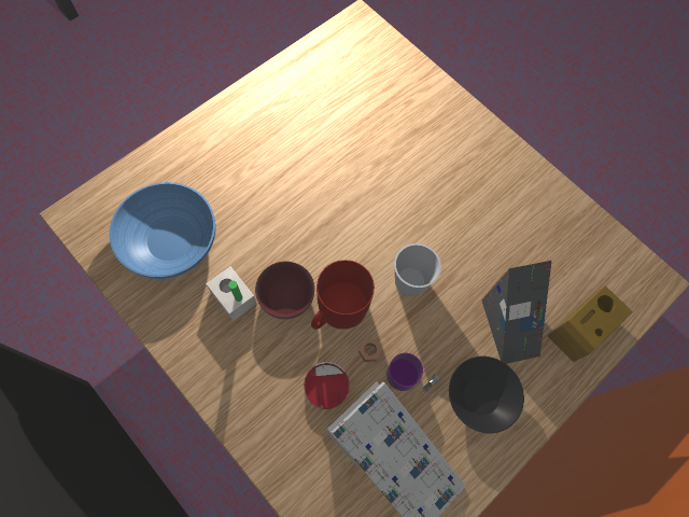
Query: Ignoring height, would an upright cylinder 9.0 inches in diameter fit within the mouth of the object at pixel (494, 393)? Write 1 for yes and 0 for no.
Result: 0
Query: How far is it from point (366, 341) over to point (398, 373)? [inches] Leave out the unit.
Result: 2.8
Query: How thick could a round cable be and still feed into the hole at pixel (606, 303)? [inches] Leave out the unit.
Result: 1.1
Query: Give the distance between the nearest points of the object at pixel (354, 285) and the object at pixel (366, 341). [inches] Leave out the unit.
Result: 1.1
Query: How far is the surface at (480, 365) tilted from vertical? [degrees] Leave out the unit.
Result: 44
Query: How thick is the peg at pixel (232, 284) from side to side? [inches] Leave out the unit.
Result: 0.5
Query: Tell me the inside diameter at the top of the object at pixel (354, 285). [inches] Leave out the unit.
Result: 3.3
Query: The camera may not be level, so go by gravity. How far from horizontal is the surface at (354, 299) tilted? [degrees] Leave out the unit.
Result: 0
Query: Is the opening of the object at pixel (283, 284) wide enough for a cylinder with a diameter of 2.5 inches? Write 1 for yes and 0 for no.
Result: 1
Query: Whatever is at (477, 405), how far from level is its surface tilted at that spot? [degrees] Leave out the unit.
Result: 0
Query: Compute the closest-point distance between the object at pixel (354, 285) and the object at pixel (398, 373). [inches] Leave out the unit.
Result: 3.1
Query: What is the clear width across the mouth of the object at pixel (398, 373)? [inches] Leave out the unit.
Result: 1.9
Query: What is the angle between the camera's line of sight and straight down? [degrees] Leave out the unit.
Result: 22
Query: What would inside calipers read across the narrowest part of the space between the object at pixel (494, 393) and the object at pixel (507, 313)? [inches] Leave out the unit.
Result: 0.9
